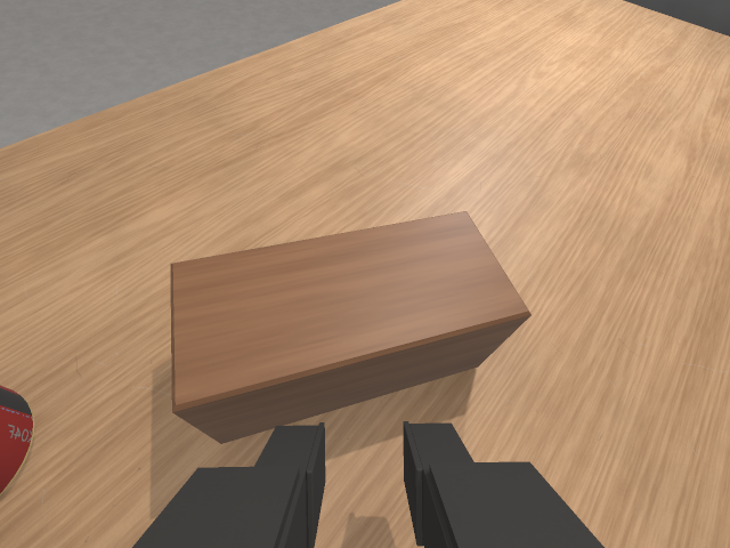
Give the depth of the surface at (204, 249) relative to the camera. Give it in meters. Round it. 0.20 meters.
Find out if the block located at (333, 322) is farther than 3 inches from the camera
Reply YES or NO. YES.
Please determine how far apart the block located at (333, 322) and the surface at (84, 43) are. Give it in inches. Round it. 110 inches.
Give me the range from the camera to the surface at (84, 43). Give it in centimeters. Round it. 200 centimeters.
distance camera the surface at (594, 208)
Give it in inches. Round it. 10 inches.
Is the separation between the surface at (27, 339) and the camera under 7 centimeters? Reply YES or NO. NO.
